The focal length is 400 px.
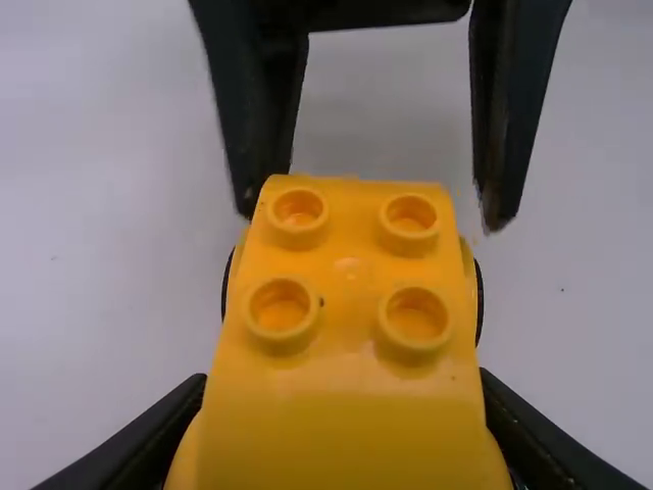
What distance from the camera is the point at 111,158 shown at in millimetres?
161

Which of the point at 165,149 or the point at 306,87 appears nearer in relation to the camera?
the point at 165,149

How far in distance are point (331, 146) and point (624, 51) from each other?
180 millimetres

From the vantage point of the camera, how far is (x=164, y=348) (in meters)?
0.111

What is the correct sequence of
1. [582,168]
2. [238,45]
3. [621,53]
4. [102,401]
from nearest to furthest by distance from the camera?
1. [238,45]
2. [102,401]
3. [582,168]
4. [621,53]

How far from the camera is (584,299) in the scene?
0.395 feet

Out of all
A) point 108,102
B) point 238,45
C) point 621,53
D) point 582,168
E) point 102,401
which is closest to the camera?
point 238,45

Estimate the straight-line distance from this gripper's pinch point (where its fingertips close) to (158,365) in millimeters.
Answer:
50

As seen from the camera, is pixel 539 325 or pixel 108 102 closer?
pixel 539 325

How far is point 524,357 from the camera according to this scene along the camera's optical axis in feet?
0.359

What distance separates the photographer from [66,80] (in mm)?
199

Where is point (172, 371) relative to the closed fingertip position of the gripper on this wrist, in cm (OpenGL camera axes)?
(-4.4, 0.1, -1.2)

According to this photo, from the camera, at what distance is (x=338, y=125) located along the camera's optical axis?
175 mm

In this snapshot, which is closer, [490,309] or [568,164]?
[490,309]

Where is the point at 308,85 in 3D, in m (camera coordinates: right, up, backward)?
(-0.013, 0.080, -0.195)

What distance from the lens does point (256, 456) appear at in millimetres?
47

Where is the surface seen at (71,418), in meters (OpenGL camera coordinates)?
(-0.066, -0.043, -0.100)

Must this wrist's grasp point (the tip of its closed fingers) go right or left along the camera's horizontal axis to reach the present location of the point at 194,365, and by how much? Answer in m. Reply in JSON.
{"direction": "left", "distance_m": 0.039}

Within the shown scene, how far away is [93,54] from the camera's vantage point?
21.5 cm

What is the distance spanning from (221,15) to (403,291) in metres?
0.062

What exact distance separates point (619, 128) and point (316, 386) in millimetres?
191

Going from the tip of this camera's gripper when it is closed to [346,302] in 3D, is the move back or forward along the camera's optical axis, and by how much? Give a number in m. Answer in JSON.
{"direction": "back", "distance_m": 0.038}

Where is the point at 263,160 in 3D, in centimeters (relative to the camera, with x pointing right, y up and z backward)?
(-1.5, 1.9, -8.4)

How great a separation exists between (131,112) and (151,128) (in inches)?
0.69

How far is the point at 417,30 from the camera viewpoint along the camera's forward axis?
232 millimetres

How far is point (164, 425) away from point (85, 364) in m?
0.058

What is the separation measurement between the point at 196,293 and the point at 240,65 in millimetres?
71
